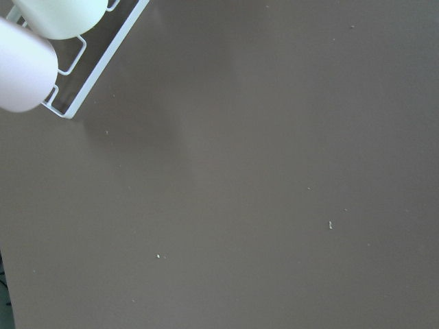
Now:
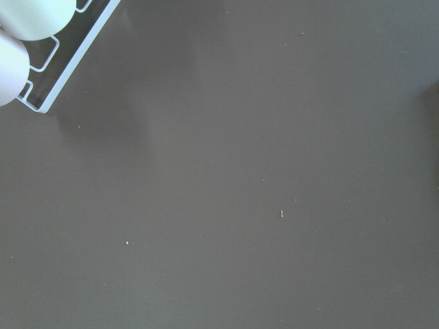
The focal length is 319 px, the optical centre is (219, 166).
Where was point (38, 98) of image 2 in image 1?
[63, 103]
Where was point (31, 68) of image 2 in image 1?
[58, 71]
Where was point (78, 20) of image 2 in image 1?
[106, 19]
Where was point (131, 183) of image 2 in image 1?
[163, 193]
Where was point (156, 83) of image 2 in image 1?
[190, 84]
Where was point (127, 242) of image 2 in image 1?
[158, 256]
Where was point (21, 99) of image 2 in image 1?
[46, 104]
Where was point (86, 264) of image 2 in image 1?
[115, 280]
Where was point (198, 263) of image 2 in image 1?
[237, 280]
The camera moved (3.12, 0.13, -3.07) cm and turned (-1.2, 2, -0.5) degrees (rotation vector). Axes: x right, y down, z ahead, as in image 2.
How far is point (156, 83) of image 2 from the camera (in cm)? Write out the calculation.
In image 1: (190, 84)
Lens distortion: small
With the camera's turn undone = (190, 84) rotated by (1.2, -2, 0.5) degrees = (179, 76)
Disparity in x = 179 - 156 = 23 px
Pixels from centre = 179 - 219 = -40 px
Depth = (focal length * move right - pixels from centre * move ahead) / disparity = (319 * 3.12 - (-40) * (-3.07)) / 23 = (995.28 - 122.8) / 23 = 872.48 / 23 = 37.9 cm
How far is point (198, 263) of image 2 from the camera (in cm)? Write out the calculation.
In image 1: (237, 280)
Lens distortion: small
With the camera's turn undone = (237, 280) rotated by (1.2, -2, 0.5) degrees = (225, 272)
Disparity in x = 225 - 198 = 27 px
Pixels from centre = 225 - 219 = 6 px
Depth = (focal length * move right - pixels from centre * move ahead) / disparity = (319 * 3.12 - 6 * (-3.07)) / 27 = (995.28 - (-18.42)) / 27 = 1013.7 / 27 = 37.5 cm
